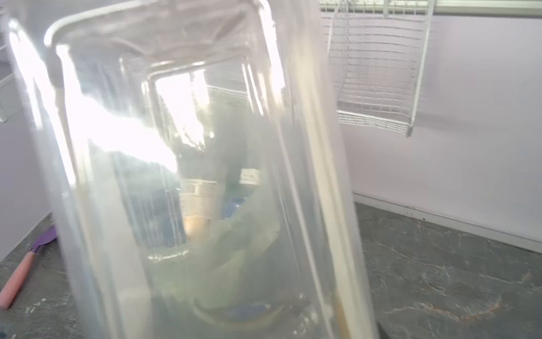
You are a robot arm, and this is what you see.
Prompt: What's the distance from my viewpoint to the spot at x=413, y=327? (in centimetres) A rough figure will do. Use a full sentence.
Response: The range from the camera to the spot at x=413, y=327 is 56 centimetres.

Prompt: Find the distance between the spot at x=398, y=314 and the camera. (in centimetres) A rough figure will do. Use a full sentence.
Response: The spot at x=398, y=314 is at a depth of 57 centimetres.

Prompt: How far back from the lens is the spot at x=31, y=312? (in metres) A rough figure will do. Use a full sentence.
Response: The z-distance from the camera to the spot at x=31, y=312 is 0.64 metres.

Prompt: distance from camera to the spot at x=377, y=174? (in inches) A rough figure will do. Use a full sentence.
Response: Looking through the camera, the spot at x=377, y=174 is about 28 inches away.

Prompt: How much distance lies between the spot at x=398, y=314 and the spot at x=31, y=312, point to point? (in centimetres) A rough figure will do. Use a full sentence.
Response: The estimated distance from the spot at x=31, y=312 to the spot at x=398, y=314 is 64 centimetres.

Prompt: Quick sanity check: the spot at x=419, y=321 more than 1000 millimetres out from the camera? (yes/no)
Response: no

